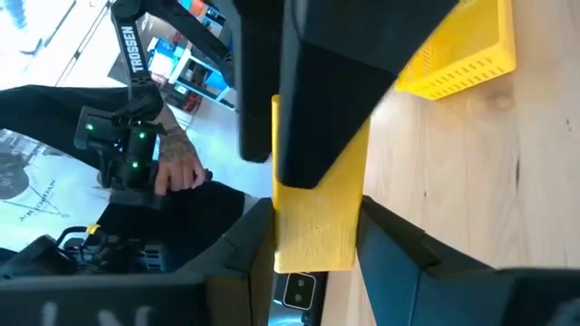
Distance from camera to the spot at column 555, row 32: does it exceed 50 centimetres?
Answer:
No.
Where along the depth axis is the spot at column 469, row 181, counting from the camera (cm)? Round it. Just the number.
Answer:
29
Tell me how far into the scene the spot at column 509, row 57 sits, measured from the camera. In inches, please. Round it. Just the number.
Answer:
11
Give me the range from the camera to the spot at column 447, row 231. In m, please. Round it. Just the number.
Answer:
0.29
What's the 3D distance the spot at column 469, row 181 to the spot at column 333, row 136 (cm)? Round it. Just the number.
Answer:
27
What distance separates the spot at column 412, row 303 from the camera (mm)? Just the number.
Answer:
64
